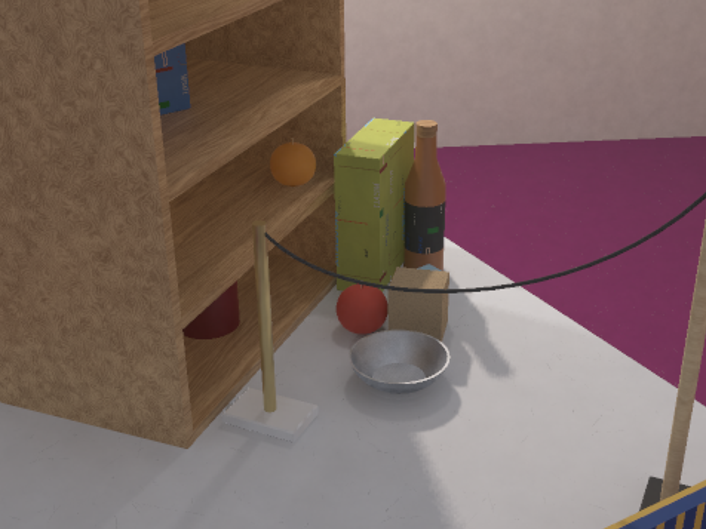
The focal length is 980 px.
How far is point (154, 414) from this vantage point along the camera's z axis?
1.09 metres

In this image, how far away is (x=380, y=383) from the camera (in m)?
1.15

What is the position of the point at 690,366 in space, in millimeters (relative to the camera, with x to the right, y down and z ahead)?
(305, 93, 873)

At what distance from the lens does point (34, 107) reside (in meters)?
0.97

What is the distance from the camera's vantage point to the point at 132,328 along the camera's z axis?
41.21 inches

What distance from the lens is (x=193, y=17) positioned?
38.96 inches

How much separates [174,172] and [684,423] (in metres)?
0.56

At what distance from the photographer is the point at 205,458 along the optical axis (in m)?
1.08

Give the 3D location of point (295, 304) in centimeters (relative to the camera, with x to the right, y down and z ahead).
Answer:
(-7.9, 5.5, 135.6)

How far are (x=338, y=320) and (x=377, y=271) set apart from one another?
11.6 centimetres

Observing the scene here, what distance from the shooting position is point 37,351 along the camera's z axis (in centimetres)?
111.9

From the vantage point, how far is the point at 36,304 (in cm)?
108.7

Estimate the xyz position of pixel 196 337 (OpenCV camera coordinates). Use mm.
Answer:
(-202, 94, 1276)

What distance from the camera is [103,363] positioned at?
1.09 m
